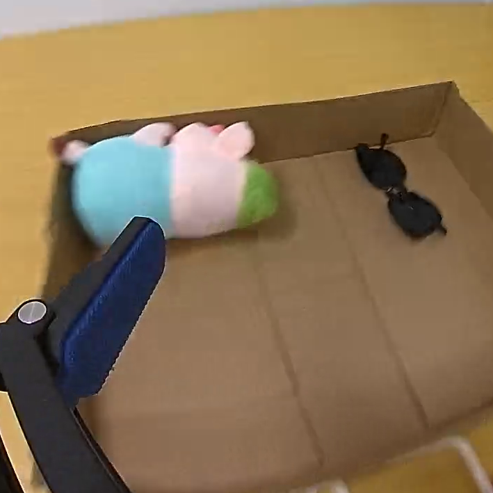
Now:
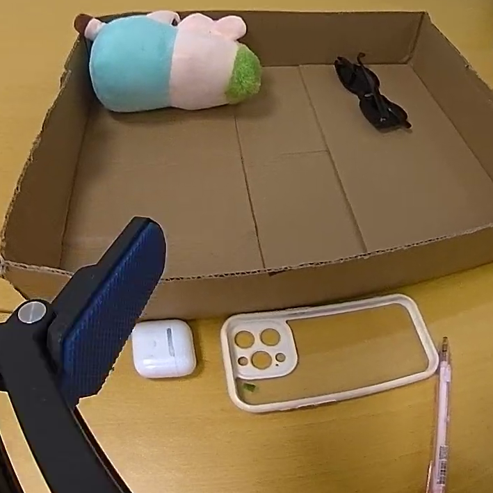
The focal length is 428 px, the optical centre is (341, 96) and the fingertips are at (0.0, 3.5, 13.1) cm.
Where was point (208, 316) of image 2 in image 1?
[262, 489]
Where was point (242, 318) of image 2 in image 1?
[298, 488]
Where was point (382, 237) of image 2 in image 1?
[427, 379]
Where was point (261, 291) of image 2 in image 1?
[310, 457]
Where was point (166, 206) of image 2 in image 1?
[188, 362]
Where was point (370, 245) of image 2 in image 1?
[417, 388]
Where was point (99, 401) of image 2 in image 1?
out of view
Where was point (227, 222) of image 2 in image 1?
[259, 380]
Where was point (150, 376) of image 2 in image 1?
out of view
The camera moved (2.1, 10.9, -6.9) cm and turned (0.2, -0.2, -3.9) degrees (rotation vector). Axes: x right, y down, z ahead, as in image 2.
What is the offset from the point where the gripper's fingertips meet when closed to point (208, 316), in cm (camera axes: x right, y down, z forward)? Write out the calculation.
In image 1: (262, 489)
Lens distortion: too large to triangulate
Depth ≈ 26.3 cm
Right of the camera ≈ -9.3 cm
Down from the camera ≈ 15.6 cm
From the fingertips = (right, down, depth) - fingertips = (-9.3, 15.6, 26.3) - (0.0, 3.5, 13.1) = (-9.3, 12.1, 13.2) cm
Between the fingers? no
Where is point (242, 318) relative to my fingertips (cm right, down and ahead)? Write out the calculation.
In image 1: (298, 488)
Lens distortion: too large to triangulate
Depth ≈ 27.0 cm
Right of the camera ≈ -7.1 cm
Down from the camera ≈ 15.8 cm
From the fingertips = (right, down, depth) - fingertips = (-7.1, 15.8, 27.0) - (0.0, 3.5, 13.1) = (-7.1, 12.3, 13.9) cm
Between the fingers? no
